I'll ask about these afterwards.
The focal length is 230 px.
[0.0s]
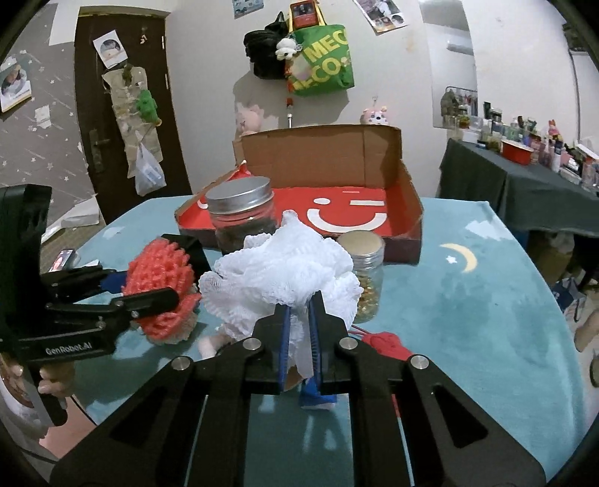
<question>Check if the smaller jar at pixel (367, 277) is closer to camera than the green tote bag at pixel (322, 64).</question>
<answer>Yes.</answer>
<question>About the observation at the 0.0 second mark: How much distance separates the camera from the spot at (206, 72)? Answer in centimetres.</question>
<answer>Roughly 117.3 centimetres.</answer>
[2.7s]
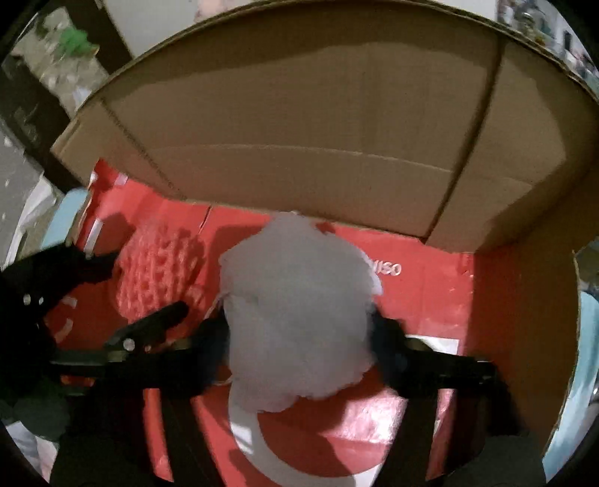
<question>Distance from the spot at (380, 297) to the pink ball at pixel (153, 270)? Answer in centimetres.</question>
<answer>Estimated: 13.9 centimetres.</answer>
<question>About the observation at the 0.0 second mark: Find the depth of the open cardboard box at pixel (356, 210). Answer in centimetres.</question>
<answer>The depth is 39.6 centimetres.</answer>
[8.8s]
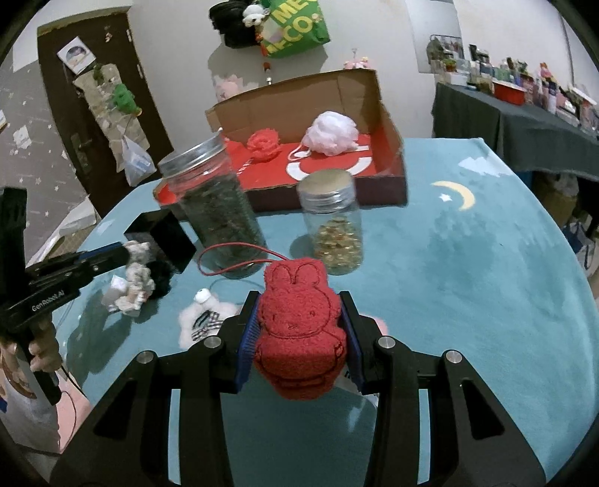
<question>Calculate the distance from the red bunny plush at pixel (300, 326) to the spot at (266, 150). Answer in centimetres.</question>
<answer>approx 37.0 centimetres</answer>
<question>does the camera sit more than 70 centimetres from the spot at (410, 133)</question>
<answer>Yes.</answer>
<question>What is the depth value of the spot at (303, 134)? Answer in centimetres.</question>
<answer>Depth: 45.4 centimetres.</answer>
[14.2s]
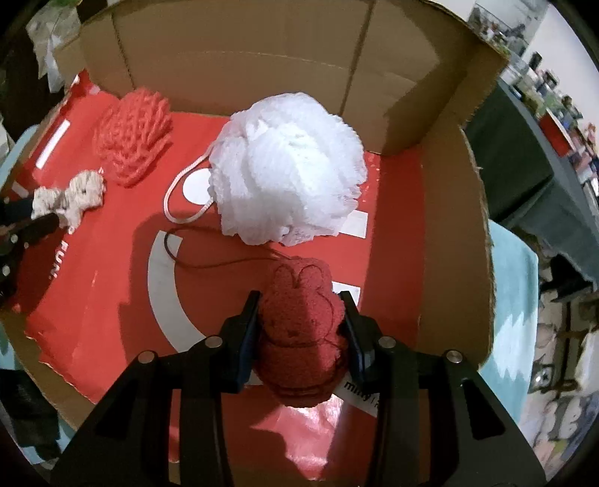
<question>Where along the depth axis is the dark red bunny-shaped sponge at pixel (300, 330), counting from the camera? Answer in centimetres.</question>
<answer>Approximately 8.3 centimetres.</answer>
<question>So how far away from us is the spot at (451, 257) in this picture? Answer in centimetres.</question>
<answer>That's 9.5 centimetres.</answer>
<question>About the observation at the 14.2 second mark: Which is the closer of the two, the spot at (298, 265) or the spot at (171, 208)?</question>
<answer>The spot at (298, 265), I think.</answer>
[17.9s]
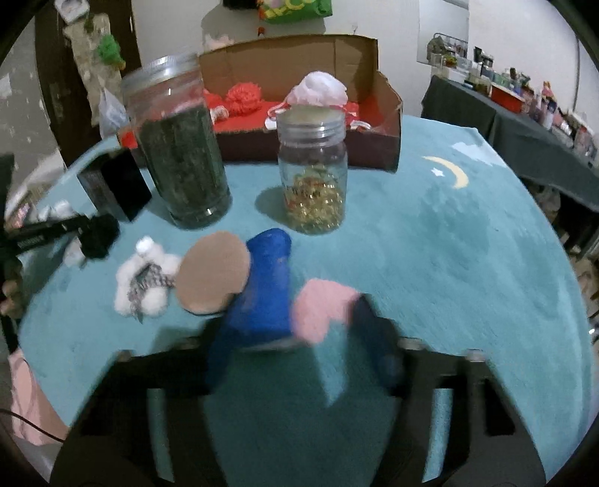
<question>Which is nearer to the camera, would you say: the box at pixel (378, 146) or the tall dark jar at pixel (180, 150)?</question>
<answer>I'd say the tall dark jar.</answer>
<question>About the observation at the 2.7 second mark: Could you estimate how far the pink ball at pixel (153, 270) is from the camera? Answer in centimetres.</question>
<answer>About 11.8 centimetres.</answer>
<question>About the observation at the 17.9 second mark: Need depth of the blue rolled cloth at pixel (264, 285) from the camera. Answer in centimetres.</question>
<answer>I'd say 12.1 centimetres.</answer>
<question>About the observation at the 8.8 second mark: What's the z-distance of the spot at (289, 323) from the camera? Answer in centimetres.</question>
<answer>About 9.0 centimetres from the camera.</answer>
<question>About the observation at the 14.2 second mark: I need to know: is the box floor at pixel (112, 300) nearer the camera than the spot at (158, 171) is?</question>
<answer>Yes.</answer>
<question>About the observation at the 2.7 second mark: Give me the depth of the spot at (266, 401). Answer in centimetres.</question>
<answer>10.8 centimetres, roughly.</answer>
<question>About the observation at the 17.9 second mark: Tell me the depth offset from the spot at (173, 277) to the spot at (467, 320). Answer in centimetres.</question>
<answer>Around -2.7 centimetres, I think.</answer>
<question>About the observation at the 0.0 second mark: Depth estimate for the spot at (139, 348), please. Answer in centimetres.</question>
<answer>Roughly 18.6 centimetres.</answer>
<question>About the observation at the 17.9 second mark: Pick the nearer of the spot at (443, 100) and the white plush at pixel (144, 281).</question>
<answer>That's the white plush at pixel (144, 281).</answer>
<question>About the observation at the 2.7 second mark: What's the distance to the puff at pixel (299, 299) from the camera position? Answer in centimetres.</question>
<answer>I'd estimate 11.0 centimetres.</answer>
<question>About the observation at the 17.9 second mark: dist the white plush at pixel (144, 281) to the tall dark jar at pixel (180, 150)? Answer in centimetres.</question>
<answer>8.7 centimetres or so.</answer>
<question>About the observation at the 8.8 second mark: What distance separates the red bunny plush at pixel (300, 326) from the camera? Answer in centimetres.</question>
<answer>Depth: 8.8 centimetres.</answer>
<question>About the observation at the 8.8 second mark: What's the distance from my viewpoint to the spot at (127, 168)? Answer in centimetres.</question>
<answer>Estimated at 108.2 centimetres.</answer>
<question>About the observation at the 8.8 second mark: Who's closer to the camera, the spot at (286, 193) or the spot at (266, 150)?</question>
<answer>It looks like the spot at (286, 193) is nearer.</answer>
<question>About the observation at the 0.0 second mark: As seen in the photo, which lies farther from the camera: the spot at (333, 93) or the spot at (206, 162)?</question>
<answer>The spot at (206, 162), I'd say.</answer>
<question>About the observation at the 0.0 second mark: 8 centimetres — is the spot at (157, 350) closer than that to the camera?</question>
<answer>No.</answer>
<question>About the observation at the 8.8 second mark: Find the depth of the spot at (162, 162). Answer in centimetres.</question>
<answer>About 15.1 centimetres.</answer>
